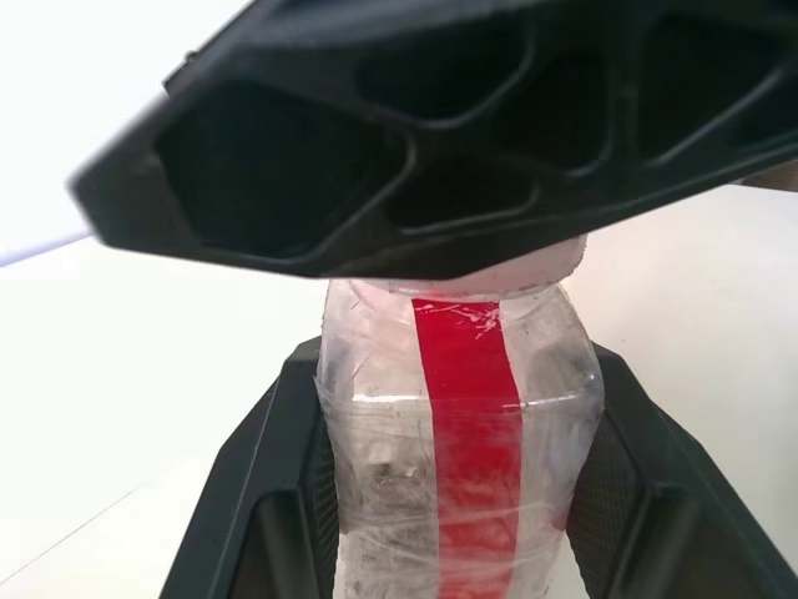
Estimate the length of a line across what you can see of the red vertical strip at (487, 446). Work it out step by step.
Real size ≈ 1.1 cm
Edge pixels: (435, 451), (519, 443)
Size in pixels = sqrt((519 - 435)^2 + (451 - 443)^2) = 84 px
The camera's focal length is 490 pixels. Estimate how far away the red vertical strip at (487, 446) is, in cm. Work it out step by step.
Depth = focal length * real size / size in pixels = 490 * 1.1 / 84 = 6.4 cm
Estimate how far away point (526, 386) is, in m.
0.06
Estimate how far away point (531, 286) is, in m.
0.06
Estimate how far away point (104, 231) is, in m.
0.06
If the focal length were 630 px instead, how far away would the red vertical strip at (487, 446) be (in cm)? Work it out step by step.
Depth = focal length * real size / size in pixels = 630 * 1.1 / 84 = 8.2 cm
